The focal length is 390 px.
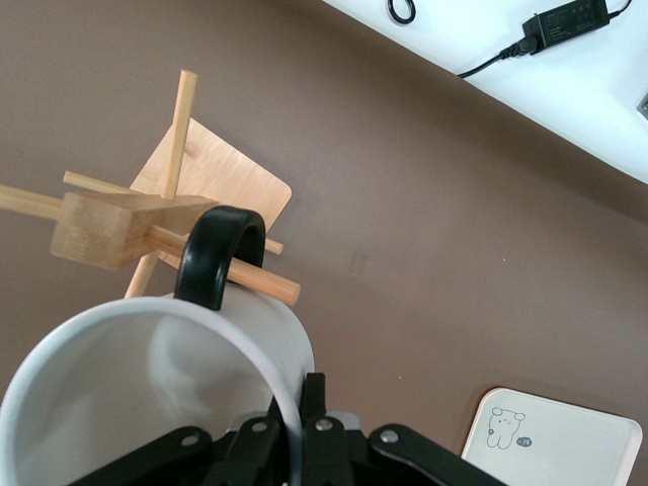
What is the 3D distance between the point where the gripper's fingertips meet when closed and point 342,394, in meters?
0.404

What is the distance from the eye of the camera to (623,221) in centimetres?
60.0

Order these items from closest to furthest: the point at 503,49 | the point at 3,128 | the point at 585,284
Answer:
the point at 3,128 → the point at 503,49 → the point at 585,284

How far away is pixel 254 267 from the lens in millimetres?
168

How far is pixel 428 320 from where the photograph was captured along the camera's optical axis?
1.822 feet

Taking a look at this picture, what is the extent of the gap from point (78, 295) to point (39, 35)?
292 mm

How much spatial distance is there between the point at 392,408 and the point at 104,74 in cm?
56.3

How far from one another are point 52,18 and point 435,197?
499 mm

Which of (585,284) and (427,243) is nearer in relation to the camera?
(427,243)

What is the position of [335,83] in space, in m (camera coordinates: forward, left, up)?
(0.495, -0.011, 0.207)

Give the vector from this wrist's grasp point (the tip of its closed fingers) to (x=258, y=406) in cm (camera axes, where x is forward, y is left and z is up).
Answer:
(3.7, 2.5, -2.0)

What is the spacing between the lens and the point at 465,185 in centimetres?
54.3

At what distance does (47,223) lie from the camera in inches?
17.68

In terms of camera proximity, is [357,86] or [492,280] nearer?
[357,86]

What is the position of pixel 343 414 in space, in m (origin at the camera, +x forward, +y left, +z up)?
(0.131, -0.006, -0.056)

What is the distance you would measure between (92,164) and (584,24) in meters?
0.659

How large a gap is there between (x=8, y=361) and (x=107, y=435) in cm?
41.8

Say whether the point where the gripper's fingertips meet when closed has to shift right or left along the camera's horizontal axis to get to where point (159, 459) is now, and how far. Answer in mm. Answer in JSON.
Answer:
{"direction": "left", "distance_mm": 33}

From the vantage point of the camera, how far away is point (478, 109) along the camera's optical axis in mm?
536

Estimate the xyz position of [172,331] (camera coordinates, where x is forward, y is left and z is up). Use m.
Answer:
(0.172, 0.068, -0.037)

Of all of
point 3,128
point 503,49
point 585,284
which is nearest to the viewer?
point 3,128

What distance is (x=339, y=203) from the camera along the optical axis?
20.17 inches

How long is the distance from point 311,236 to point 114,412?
36.6cm

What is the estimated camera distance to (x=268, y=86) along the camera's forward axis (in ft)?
1.574

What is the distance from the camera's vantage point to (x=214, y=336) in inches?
7.08

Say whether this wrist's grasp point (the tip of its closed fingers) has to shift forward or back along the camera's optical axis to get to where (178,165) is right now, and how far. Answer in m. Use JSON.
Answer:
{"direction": "forward", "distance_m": 0.098}

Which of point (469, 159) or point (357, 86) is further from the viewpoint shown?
point (469, 159)
